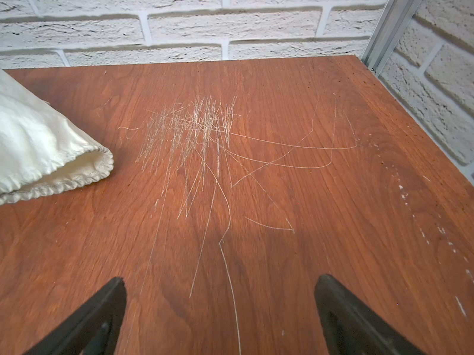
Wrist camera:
Query: How close are the fingertips to the floppy cream cloth soil bag at (20, 154), distance-wise?
Result: ~19.9 centimetres
